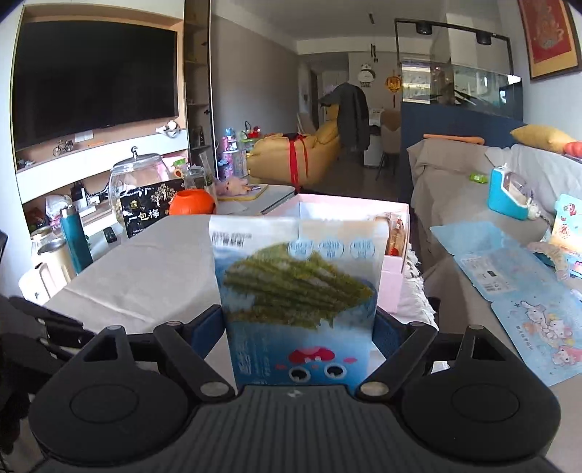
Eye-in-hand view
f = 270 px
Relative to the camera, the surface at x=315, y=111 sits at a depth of 17.7 ft.
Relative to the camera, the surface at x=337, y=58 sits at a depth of 15.2 ft.
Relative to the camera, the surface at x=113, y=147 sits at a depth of 5.6 ft.
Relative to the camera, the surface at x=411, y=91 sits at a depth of 5.4 ft.
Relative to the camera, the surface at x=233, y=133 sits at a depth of 10.9 ft.
